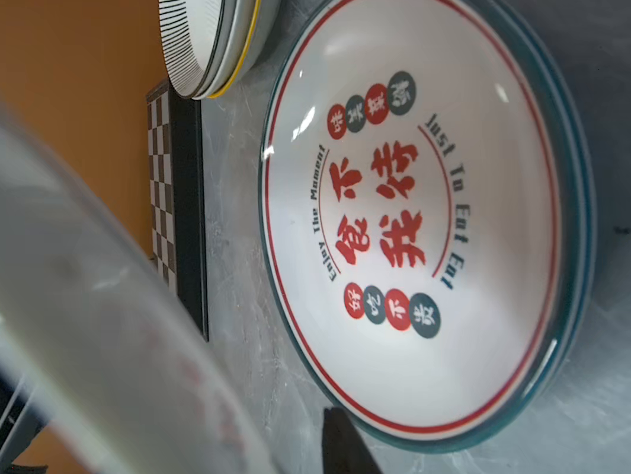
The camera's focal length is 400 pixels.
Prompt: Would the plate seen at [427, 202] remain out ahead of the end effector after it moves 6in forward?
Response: No

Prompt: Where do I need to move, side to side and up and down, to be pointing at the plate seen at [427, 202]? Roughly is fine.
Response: Move the gripper 3in to the right and 0in up.

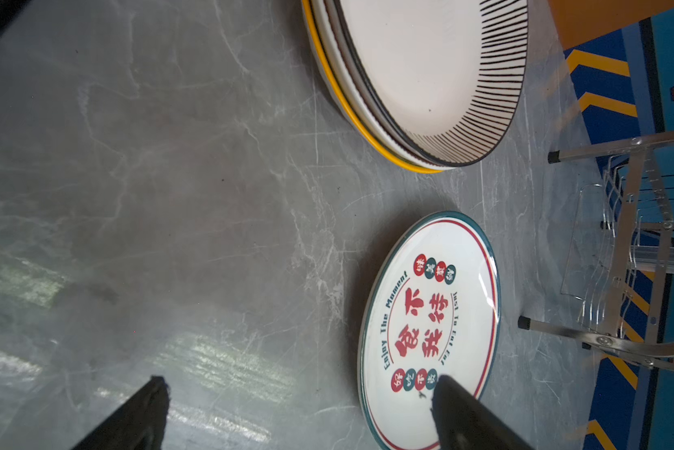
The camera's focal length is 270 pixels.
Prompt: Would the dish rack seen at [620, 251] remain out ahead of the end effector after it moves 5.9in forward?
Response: Yes

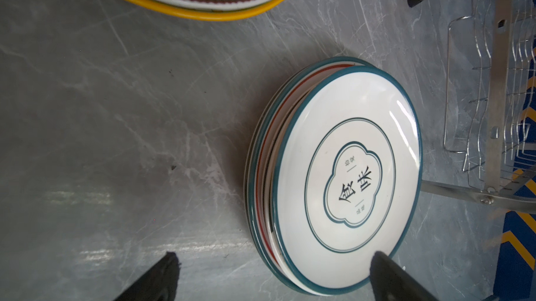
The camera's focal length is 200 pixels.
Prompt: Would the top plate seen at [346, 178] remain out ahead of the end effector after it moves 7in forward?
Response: No

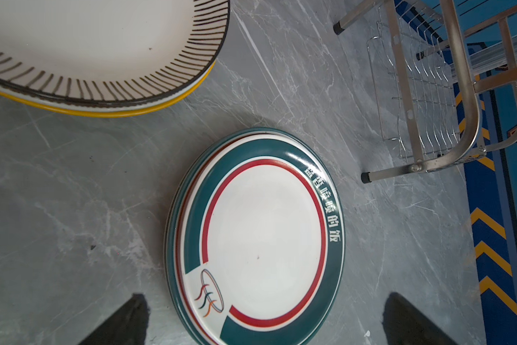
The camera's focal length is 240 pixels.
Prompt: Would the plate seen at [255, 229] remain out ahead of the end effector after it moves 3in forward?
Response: Yes

